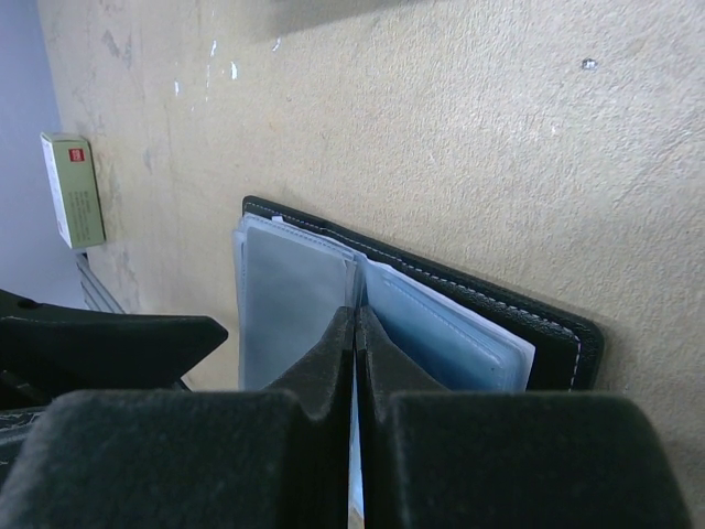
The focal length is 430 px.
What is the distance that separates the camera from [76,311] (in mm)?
180

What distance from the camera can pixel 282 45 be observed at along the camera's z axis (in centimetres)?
15.8

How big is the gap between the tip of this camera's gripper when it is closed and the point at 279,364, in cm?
5.3

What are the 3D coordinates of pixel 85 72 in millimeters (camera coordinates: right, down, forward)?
(-249, -180, 388)

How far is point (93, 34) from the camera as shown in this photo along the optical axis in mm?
343

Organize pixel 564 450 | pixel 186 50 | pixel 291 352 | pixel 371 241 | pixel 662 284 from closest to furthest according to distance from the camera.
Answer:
pixel 564 450 → pixel 662 284 → pixel 371 241 → pixel 291 352 → pixel 186 50

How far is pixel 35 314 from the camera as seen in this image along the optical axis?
17.2cm

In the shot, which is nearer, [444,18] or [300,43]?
[444,18]

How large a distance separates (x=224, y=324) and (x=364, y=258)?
0.151m

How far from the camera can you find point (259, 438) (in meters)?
0.032

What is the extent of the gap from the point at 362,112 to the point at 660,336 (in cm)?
9.9

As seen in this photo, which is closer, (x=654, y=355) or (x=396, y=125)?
(x=654, y=355)

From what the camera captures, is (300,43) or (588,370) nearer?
(588,370)

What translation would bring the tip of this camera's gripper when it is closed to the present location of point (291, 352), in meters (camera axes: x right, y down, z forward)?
(-0.027, 0.017, 0.026)

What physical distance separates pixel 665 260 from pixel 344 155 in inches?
3.85

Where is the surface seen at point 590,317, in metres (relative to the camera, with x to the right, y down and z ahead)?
(0.051, 0.011, 0.095)

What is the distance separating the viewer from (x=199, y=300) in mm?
285

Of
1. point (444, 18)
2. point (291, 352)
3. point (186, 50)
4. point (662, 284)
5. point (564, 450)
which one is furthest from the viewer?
point (186, 50)

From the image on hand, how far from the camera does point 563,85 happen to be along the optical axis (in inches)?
3.50

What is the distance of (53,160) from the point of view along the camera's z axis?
0.421 m

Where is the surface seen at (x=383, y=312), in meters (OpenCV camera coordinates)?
(0.007, 0.013, 0.136)

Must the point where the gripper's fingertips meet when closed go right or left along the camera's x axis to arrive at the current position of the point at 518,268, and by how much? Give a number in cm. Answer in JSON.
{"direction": "right", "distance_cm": 4.0}

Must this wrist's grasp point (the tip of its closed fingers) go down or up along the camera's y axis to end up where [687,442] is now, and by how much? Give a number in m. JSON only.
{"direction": "down", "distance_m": 0.019}

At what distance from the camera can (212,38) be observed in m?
0.197

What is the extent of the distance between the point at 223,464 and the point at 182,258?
28.7cm

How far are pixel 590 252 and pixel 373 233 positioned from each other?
6.8cm

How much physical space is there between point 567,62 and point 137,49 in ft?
0.927
